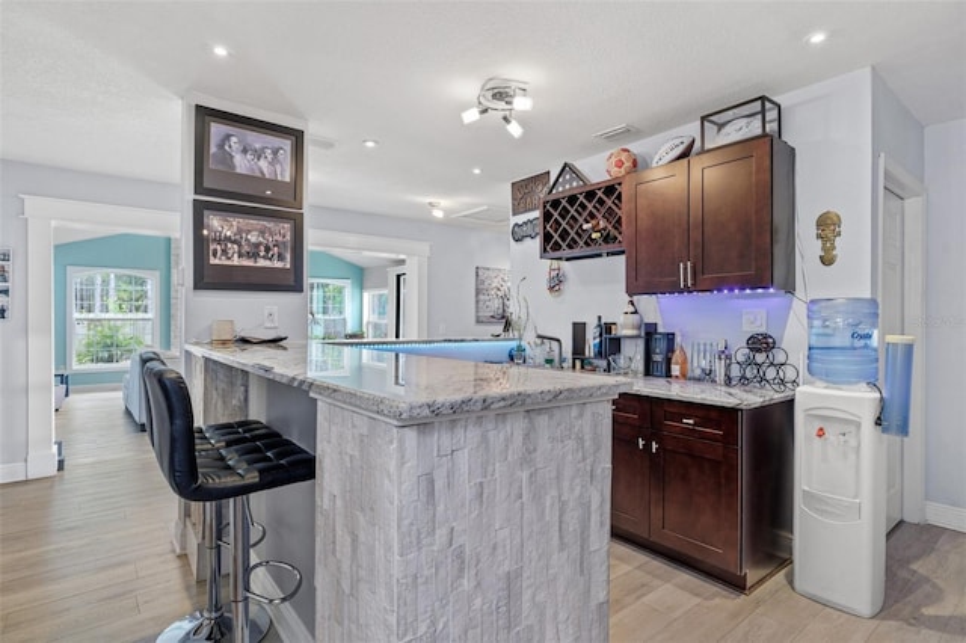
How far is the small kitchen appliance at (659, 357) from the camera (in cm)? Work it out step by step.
Edges: (660, 331), (660, 377)
Real size ≈ 30.1 cm
Size in the image = 377 - 331 = 46 px
Focal length ≈ 500 px
Distance from the camera = focal length * real size / size in the image = 500 * 30.1 / 46 = 327.2 cm
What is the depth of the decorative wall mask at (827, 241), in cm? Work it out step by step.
Edges: (828, 210), (828, 267)
Real size ≈ 29.5 cm
Size in the image = 267 - 210 = 57 px
Distance from the camera = focal length * real size / size in the image = 500 * 29.5 / 57 = 258.8 cm
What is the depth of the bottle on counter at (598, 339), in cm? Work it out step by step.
Edges: (597, 315), (597, 358)
Real size ≈ 31.6 cm
Size in the image = 358 - 315 = 43 px
Distance from the camera = focal length * real size / size in the image = 500 * 31.6 / 43 = 367.4 cm
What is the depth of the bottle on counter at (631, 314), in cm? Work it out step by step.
Edges: (630, 298), (629, 336)
Real size ≈ 25.7 cm
Size in the image = sqrt((630 - 629)^2 + (336 - 298)^2) = 38 px
Distance from the camera = focal length * real size / size in the image = 500 * 25.7 / 38 = 338.2 cm
